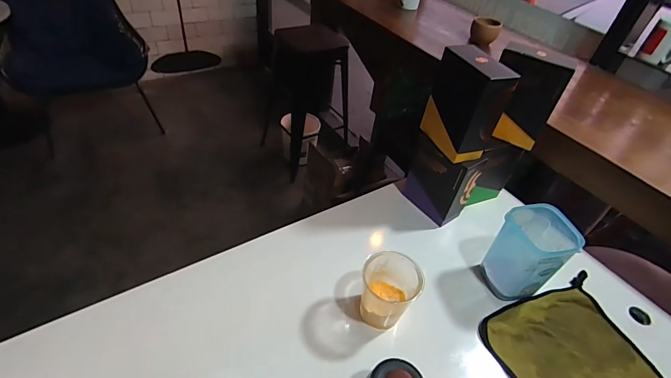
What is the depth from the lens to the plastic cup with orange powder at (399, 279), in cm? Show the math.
Edge pixels: (387, 250), (387, 329)
True span across the view: about 12.2 cm
Apparent span = 329 - 250 = 79 px
Focal length: about 370 px
Distance from the camera = focal length * true span / apparent span = 370 * 12.2 / 79 = 57.1 cm
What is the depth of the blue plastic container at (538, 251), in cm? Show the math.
Edge pixels: (488, 286), (563, 215)
True span across the view: about 17.9 cm
Apparent span = sqrt((563 - 488)^2 + (286 - 215)^2) = 103 px
Distance from the camera = focal length * true span / apparent span = 370 * 17.9 / 103 = 64.3 cm
